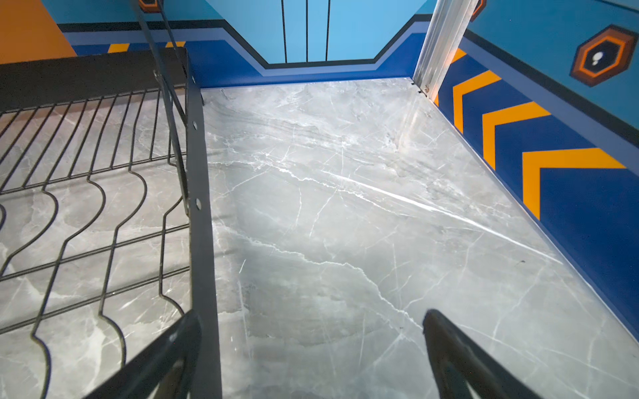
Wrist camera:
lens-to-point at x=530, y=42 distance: 10.6 inches
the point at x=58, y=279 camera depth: 7.0 inches
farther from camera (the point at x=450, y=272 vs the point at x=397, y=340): the point at x=450, y=272
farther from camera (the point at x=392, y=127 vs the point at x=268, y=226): the point at x=392, y=127
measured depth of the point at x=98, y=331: 6.2 inches
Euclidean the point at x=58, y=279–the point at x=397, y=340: 10.5 inches
